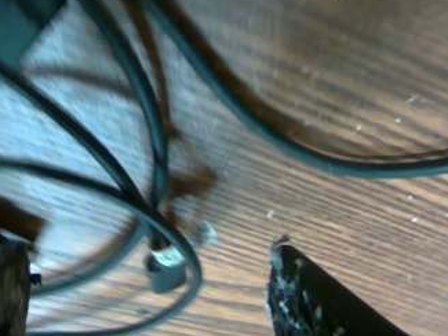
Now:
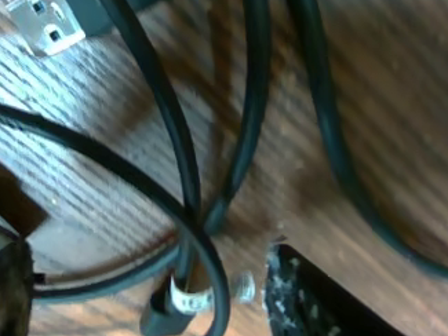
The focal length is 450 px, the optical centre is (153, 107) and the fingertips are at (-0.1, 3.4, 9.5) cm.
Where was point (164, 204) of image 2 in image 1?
[110, 193]
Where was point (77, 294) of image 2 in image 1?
[93, 275]
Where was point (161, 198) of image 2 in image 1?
[105, 190]
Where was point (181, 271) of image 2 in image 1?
[150, 237]
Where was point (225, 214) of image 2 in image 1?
[173, 178]
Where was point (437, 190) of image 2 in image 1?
[335, 106]
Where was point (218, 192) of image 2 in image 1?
[155, 165]
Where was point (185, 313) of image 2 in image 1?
[171, 266]
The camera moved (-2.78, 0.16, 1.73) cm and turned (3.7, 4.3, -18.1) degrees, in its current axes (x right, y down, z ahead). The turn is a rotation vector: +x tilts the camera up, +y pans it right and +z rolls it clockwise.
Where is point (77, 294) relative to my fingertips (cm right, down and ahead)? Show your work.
Match in image 1: (93, 275)
Lens distortion: small
With the camera's turn undone = (93, 275) rotated by (-3.7, -4.3, 18.1) degrees = (0, 278)
Disparity in x = 0 - 77 = -77 px
Pixels from centre = 0 - 153 = -153 px
Depth = (focal length × move right - pixels from centre × move ahead) / disparity = (450 × (-2.78) - (-153) × 1.73) / (-77) = (-1251 - (-264.69)) / (-77) = -986.31 / (-77) = 12.8 cm
Right of the camera = (x - centre x) × depth / focal length = (77 - 153) × 12.8 / 450 = -2.2 cm
Down from the camera = (y - centre y) × depth / focal length = (294 - 107) × 12.8 / 450 = 5.3 cm
From the fingertips = (right, down, depth) - fingertips = (-2.2, 5.3, 12.8) - (-0.1, 3.4, 9.5) = (-2.1, 1.9, 3.3) cm
Would closing now pinch that exact spot? no
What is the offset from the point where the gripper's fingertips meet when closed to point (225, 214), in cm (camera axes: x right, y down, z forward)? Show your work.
Match in image 1: (173, 178)
Lens distortion: small
With the camera's turn undone = (173, 178) rotated by (-3.7, -4.3, 18.1) degrees = (112, 205)
Disparity in x = 112 - 225 = -113 px
Pixels from centre = 112 - 153 = -41 px
Depth = (focal length × move right - pixels from centre × move ahead) / disparity = (450 × (-2.78) - (-41) × 1.73) / (-113) = (-1251 - (-70.93)) / (-113) = -1180.07 / (-113) = 10.4 cm
Right of the camera = (x - centre x) × depth / focal length = (225 - 153) × 10.4 / 450 = 1.7 cm
Down from the camera = (y - centre y) × depth / focal length = (214 - 107) × 10.4 / 450 = 2.5 cm
From the fingertips = (right, down, depth) - fingertips = (1.7, 2.5, 10.4) - (-0.1, 3.4, 9.5) = (1.8, -0.9, 0.9) cm
Would closing now pinch that exact spot? maybe
